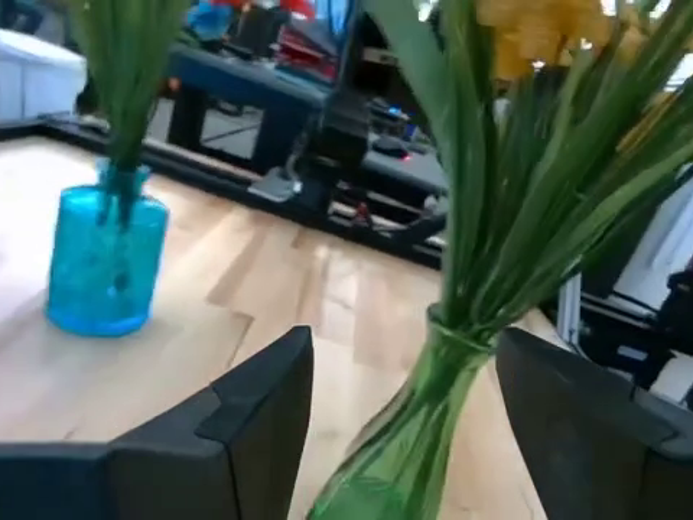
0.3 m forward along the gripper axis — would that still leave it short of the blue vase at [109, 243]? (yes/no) no
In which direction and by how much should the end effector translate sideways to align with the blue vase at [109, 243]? left 0.166 m
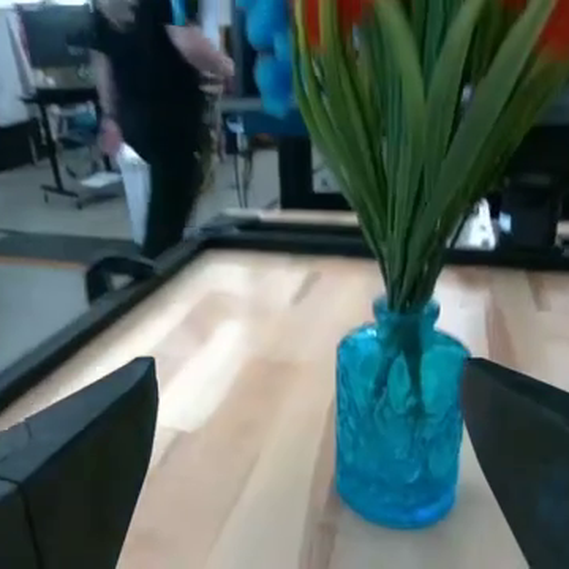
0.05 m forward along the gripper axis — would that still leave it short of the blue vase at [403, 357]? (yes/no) yes
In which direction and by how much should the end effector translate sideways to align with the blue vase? right 0.050 m
